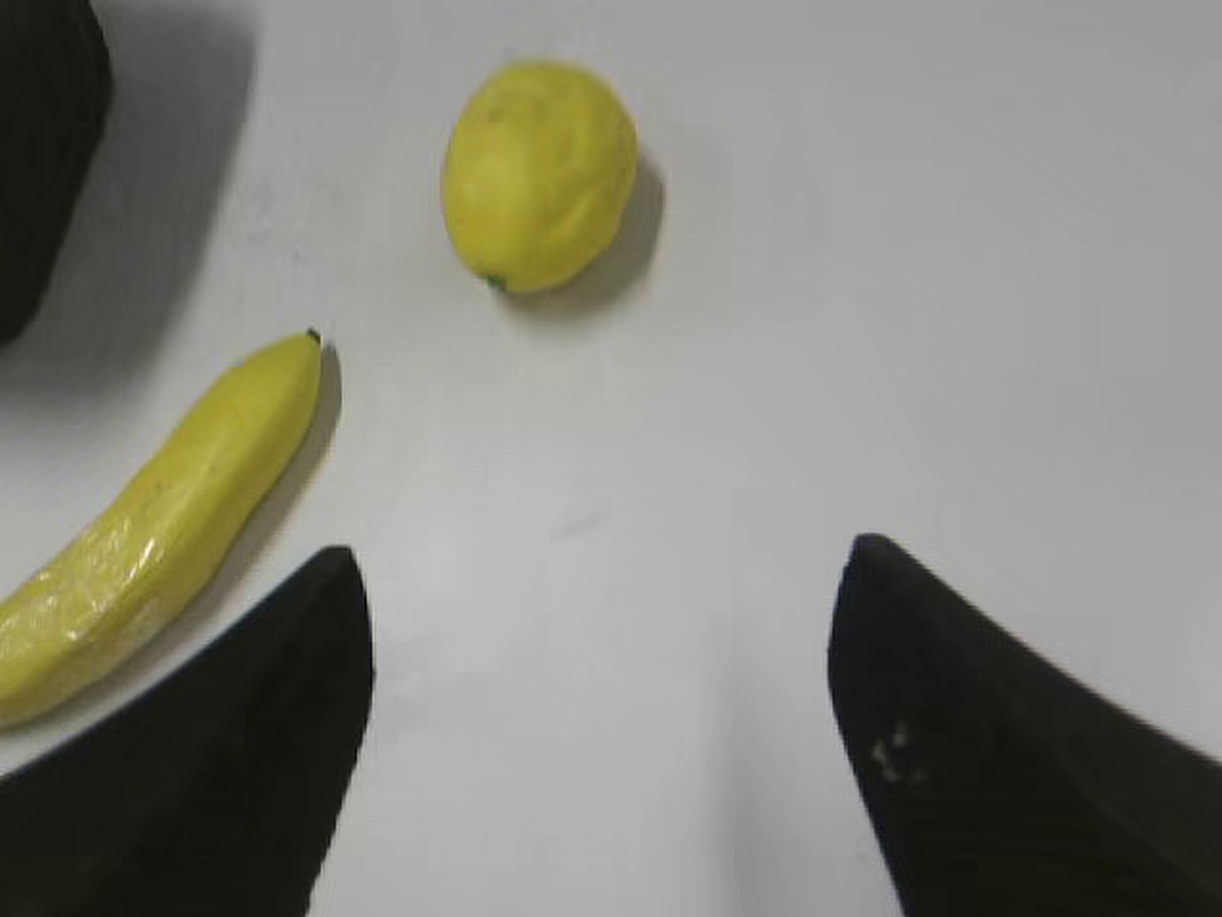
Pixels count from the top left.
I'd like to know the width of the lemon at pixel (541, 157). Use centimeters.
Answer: 5.2 cm
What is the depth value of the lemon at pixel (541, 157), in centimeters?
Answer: 26.0 cm
